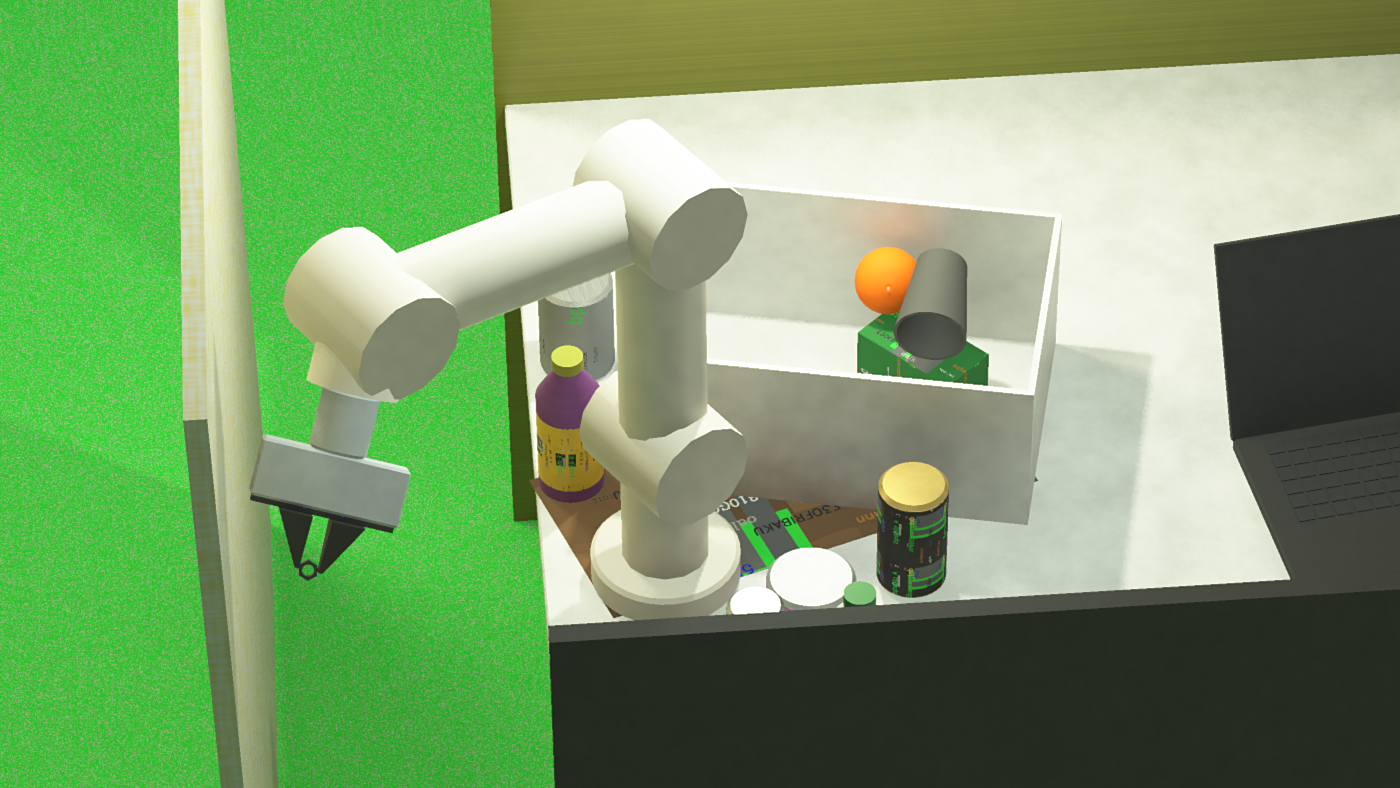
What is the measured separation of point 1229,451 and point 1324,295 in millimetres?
177

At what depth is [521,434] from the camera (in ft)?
19.089

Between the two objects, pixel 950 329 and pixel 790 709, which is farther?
pixel 950 329

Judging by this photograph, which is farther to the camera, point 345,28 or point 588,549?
point 345,28

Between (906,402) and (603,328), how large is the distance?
1.164ft

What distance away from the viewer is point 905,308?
5.037 metres

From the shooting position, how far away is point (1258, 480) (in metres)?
5.058

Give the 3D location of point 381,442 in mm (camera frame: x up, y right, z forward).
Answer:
(-55, -363, 6005)

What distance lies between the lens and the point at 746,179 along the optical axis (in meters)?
5.404

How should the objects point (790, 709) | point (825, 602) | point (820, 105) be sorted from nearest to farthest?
point (790, 709) → point (825, 602) → point (820, 105)

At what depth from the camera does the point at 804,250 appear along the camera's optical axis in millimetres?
5178

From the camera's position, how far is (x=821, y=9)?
5440 millimetres

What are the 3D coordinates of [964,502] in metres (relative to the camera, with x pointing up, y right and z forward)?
(-0.103, 0.252, 5.024)

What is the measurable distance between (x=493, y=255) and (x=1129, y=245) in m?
0.947

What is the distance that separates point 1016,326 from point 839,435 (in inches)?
11.81

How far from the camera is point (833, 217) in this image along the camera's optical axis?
5.143 metres

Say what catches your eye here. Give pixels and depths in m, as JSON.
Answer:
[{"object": "bottle", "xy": [561, 430], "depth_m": 4.994}]

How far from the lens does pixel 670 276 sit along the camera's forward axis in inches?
182.66
